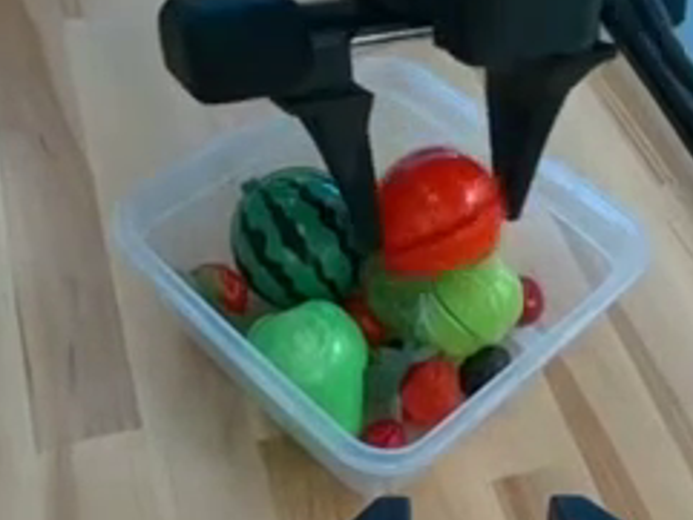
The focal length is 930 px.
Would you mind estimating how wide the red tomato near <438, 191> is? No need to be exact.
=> 2 inches
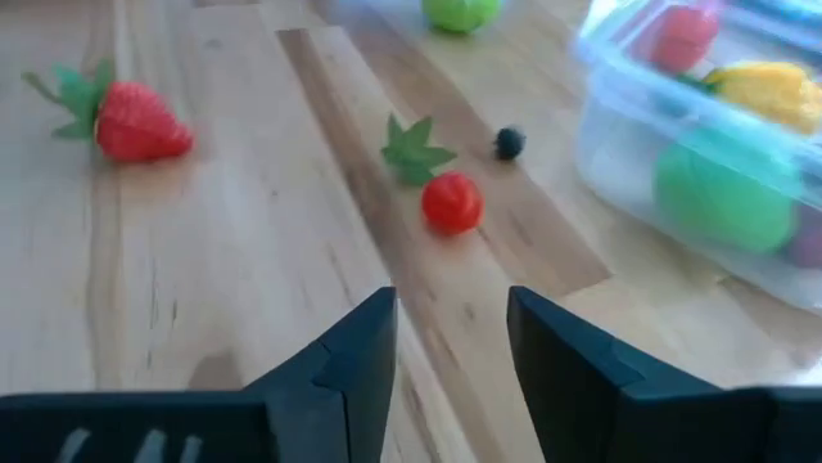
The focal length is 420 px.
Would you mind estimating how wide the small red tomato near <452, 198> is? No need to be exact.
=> 1 inch
